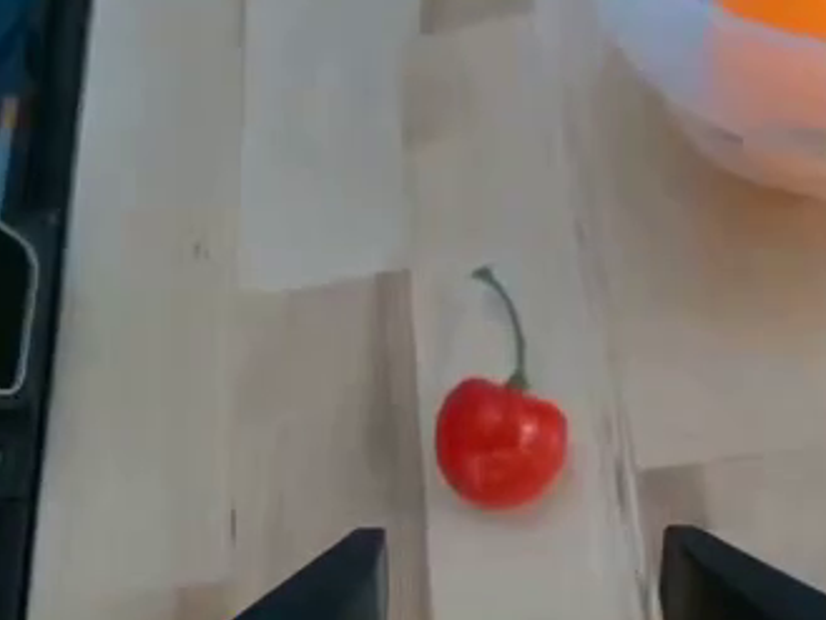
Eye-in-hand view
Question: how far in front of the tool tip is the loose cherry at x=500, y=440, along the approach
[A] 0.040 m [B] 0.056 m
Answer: [B]

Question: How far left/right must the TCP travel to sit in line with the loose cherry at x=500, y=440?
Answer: left: 0.002 m

